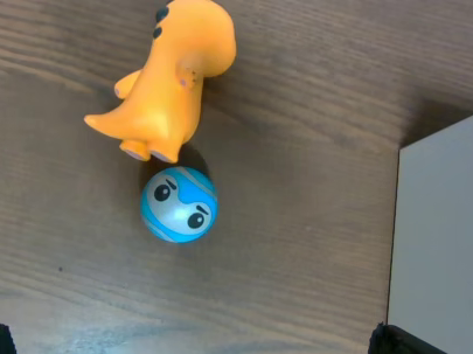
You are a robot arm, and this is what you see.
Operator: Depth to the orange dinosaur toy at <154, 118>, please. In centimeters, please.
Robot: 27.6 cm
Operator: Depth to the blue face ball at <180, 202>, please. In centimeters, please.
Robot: 26.6 cm
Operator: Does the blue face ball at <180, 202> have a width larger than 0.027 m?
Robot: yes
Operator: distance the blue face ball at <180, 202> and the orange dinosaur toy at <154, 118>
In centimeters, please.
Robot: 6.5 cm
